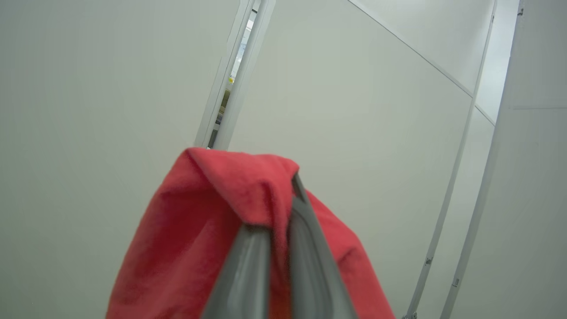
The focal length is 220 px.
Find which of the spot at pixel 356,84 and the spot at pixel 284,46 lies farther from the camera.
The spot at pixel 356,84.
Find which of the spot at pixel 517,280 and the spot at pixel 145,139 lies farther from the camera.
The spot at pixel 517,280.
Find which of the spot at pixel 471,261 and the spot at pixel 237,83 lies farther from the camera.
The spot at pixel 471,261.
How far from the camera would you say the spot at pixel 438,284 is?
94.4 centimeters.
